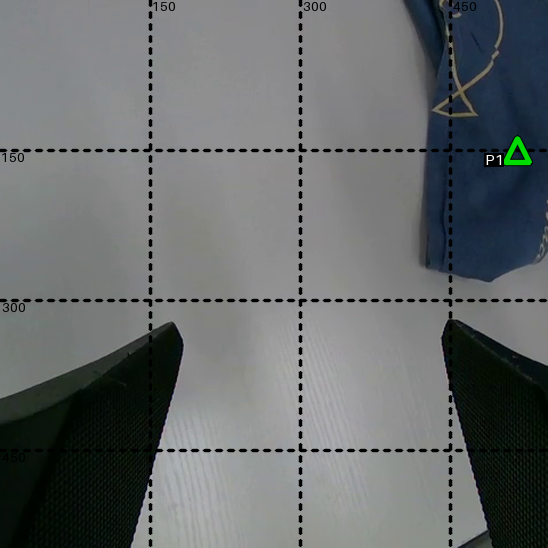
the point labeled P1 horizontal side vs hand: right
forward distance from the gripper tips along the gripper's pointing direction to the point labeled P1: 327 millimetres
